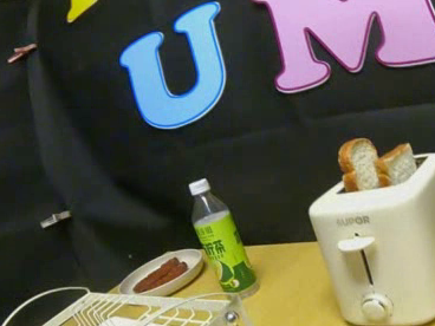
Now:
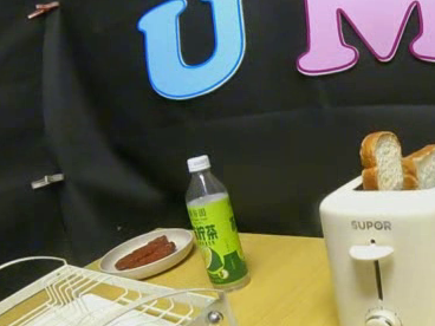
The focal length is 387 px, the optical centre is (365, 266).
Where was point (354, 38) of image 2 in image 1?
[323, 53]
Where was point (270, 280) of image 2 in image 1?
[277, 284]
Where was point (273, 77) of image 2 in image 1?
[255, 98]
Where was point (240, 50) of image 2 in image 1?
[221, 76]
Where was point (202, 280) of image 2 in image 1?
[216, 291]
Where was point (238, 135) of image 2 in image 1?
[230, 156]
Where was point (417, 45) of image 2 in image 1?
[382, 53]
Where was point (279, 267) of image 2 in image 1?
[284, 272]
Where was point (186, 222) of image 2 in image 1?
[194, 241]
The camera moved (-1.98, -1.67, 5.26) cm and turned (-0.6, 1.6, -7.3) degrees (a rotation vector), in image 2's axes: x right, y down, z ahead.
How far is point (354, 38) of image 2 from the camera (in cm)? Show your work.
Same point in image 1: (323, 53)
Lens distortion: too large to triangulate
Depth by eye ≈ 53.0 cm
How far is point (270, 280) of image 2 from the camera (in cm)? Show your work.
Same point in image 1: (277, 284)
Lens distortion: small
Corrected for the turn = (277, 284) rotated by (0.6, -1.6, 7.3) degrees = (264, 268)
Shift in y = 268 − 280 = -12 px
Pixels from centre = 268 − 266 = 2 px
Depth = (focal length × move down − pixels from centre × move ahead) / shift = (387 × (-1.67) − 2 × 5.26) / (-12) = (-646.29 − 10.52) / (-12) = -656.81 / (-12) = 54.7 cm
